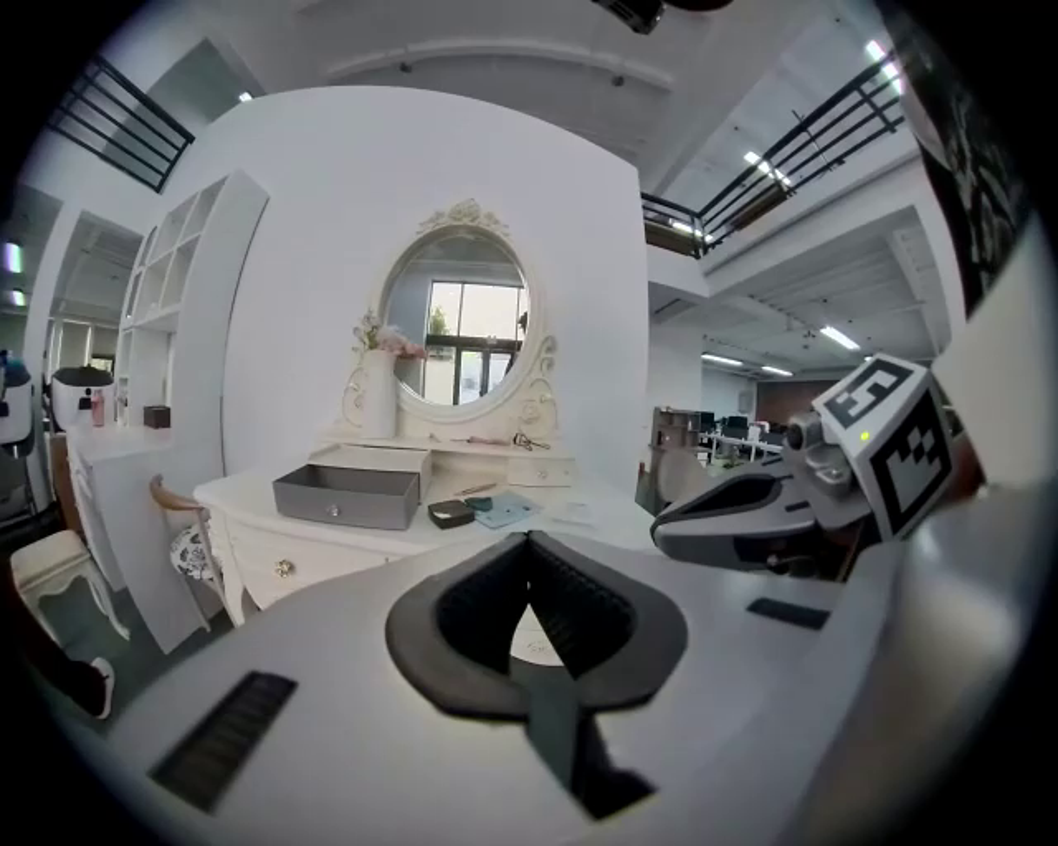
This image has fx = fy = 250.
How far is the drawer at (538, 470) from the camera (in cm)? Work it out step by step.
Actual size ≈ 16.9 cm
Opposite edges: (508, 470), (574, 470)
Size in pixels = 574 - 508 = 66 px
Distance = focal length × actual size / size in pixels = 250 × 16.9 / 66 = 64.0 cm
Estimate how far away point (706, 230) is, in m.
2.41
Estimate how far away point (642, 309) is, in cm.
77.8
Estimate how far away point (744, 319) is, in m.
2.92
